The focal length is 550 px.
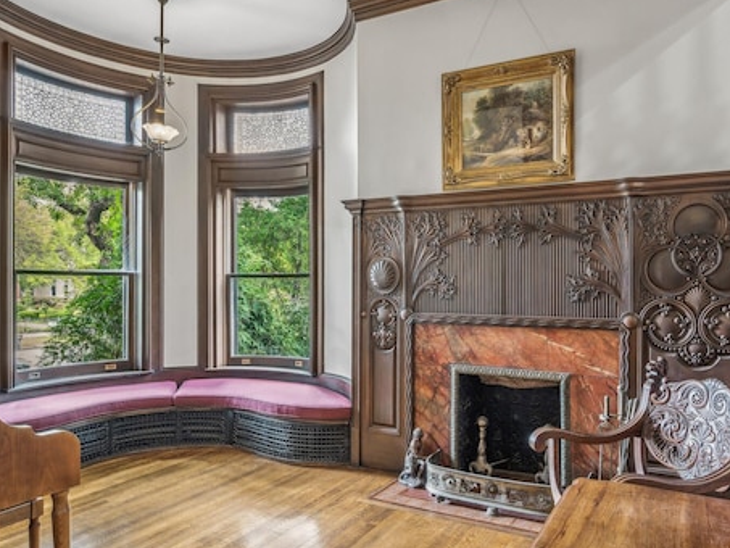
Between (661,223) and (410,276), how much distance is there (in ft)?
5.27

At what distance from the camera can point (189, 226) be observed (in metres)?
5.12

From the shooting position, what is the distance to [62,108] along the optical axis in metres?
4.67

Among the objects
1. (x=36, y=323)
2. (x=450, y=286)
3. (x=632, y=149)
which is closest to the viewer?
(x=632, y=149)

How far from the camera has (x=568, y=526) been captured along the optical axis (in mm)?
1448

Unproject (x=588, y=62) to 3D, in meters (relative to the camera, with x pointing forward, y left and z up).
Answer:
(3.17, -1.35, 1.28)

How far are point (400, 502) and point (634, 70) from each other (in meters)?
2.91

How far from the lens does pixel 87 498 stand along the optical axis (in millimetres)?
3600

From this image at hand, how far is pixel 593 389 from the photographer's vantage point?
121 inches

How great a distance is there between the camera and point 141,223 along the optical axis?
16.5 feet

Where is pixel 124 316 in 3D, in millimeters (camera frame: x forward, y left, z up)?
(5034, 2053, -361)

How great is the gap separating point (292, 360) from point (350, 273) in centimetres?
105

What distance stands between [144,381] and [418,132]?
318cm

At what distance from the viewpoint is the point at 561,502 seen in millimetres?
1611

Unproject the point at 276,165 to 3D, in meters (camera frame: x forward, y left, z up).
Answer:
(4.94, 0.77, 0.96)

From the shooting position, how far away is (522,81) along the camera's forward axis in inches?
133

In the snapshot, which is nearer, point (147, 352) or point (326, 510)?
point (326, 510)

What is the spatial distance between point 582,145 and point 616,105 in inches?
11.6

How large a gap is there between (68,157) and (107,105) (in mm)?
629

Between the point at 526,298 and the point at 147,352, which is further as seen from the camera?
the point at 147,352

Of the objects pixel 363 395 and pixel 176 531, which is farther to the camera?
pixel 363 395

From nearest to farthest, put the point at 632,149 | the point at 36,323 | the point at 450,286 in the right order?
the point at 632,149
the point at 450,286
the point at 36,323

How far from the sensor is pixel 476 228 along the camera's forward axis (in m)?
3.47
